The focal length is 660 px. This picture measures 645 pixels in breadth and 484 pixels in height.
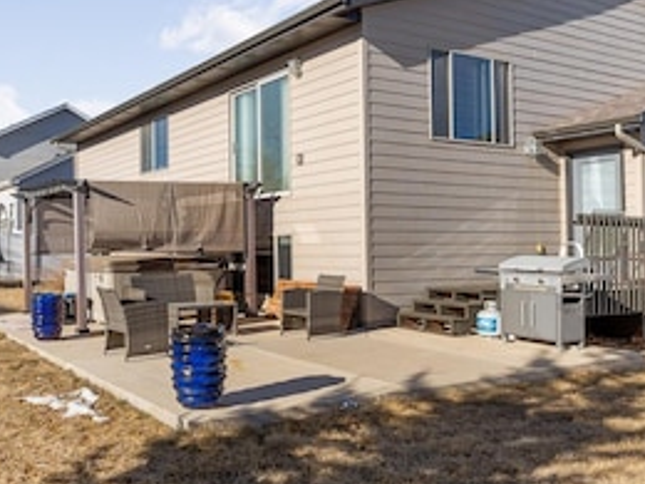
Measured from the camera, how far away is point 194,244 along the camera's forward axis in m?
11.0

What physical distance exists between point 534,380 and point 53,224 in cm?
835

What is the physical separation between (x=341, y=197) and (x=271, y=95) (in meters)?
2.66

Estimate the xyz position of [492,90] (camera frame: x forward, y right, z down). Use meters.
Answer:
(11.83, 2.59, -2.50)

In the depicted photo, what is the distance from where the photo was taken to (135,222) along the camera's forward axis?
1040cm

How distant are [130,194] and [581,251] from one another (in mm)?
6382

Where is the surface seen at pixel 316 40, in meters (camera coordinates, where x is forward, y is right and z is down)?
(10.81, -0.19, -3.22)

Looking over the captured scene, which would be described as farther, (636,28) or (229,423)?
(636,28)

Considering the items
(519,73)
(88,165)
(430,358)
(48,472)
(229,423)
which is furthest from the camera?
(88,165)

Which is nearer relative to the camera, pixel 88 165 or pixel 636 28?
pixel 636 28

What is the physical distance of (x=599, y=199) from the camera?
12.6m

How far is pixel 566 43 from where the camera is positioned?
1278cm

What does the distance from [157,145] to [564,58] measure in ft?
27.6

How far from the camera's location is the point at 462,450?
17.0 feet

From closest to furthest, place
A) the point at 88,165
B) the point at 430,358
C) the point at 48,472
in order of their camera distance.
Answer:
the point at 48,472 < the point at 430,358 < the point at 88,165

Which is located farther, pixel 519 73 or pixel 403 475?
pixel 519 73

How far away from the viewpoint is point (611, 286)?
972 cm

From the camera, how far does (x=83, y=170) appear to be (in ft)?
64.6

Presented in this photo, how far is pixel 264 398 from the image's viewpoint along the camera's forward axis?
597cm

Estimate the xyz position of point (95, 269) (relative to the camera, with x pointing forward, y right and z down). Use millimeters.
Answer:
(10340, -3740, 445)

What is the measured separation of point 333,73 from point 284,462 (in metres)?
7.19

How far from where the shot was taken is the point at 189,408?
17.8 feet

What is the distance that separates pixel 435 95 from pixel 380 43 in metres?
1.35
